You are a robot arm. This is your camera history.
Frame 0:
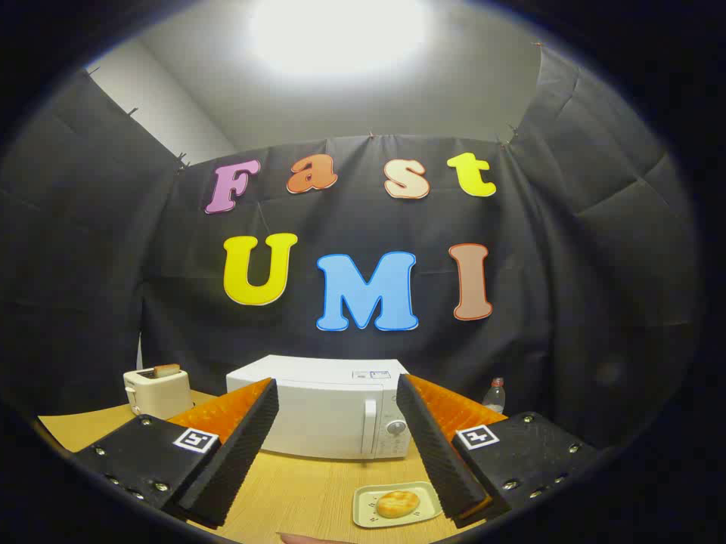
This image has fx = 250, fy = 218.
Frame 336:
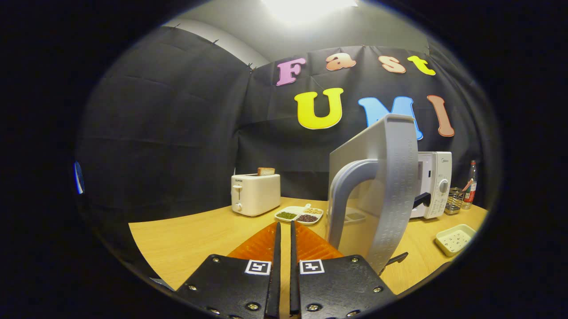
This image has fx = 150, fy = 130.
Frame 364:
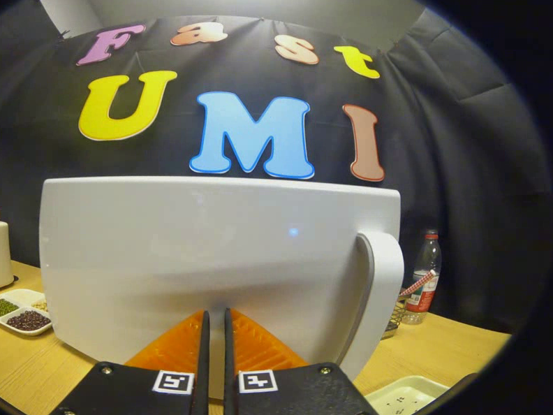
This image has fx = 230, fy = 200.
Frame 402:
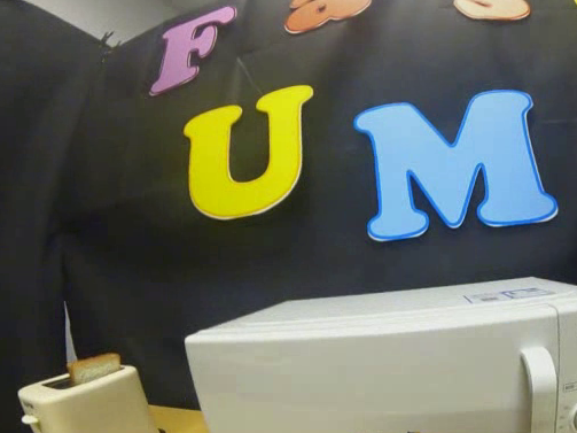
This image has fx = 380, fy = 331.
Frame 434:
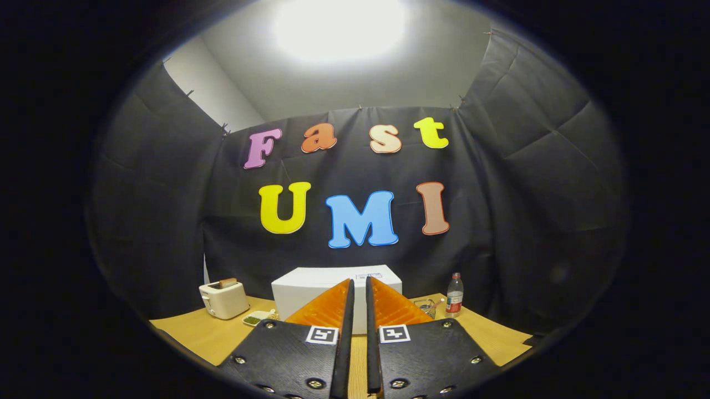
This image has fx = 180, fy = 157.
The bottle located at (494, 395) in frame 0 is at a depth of 45cm.
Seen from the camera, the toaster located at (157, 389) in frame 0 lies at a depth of 42cm.
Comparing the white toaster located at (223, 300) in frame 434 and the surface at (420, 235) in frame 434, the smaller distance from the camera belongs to the white toaster located at (223, 300) in frame 434.
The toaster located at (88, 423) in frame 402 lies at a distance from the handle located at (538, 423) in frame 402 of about 57cm.
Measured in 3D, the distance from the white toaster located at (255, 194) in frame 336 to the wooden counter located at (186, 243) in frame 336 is 31cm.
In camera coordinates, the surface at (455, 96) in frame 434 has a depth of 179cm.
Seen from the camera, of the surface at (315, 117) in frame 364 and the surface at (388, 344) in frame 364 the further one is the surface at (315, 117) in frame 364.
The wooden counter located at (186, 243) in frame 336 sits 25cm from the camera.
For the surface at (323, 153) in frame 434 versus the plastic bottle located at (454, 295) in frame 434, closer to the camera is the plastic bottle located at (454, 295) in frame 434.
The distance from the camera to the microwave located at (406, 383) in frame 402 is 25cm.
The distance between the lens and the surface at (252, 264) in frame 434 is 83cm.
